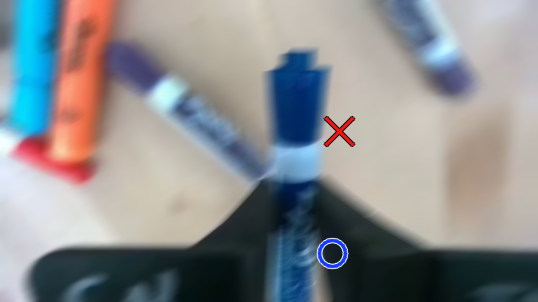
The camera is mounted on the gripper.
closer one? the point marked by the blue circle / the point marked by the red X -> Looks like the point marked by the blue circle.
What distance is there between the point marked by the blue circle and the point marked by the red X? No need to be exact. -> My estimate is 10 centimeters.
